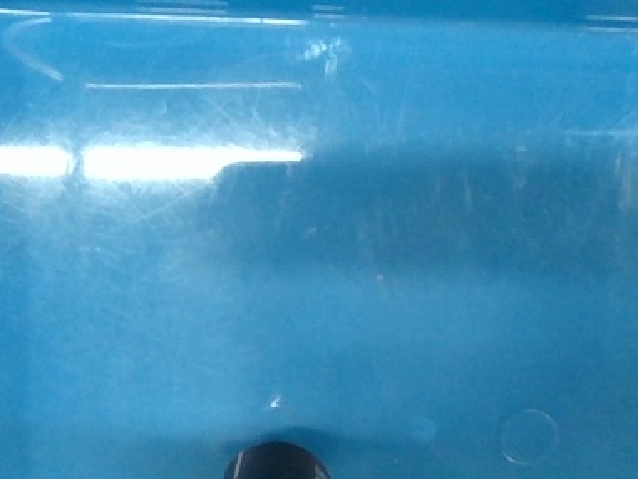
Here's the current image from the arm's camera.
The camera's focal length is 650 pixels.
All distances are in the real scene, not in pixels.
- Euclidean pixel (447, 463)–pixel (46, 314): 0.122 meters.
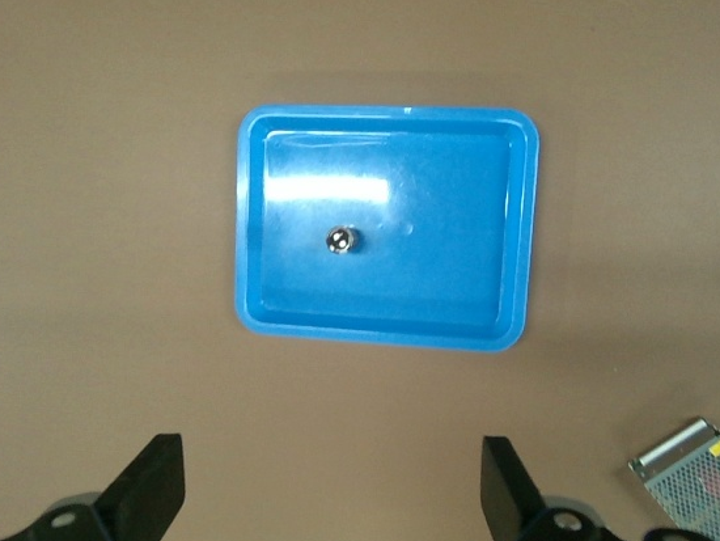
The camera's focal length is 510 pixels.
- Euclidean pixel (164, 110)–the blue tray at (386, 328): 0.378 meters.
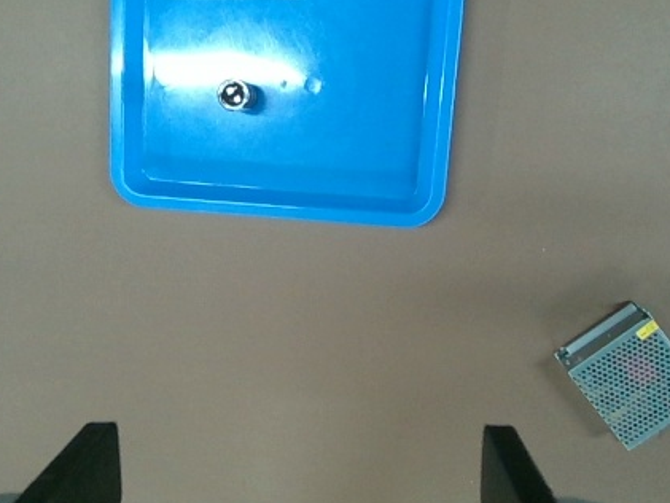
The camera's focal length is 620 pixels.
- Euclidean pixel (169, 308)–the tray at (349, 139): 0.265 meters.
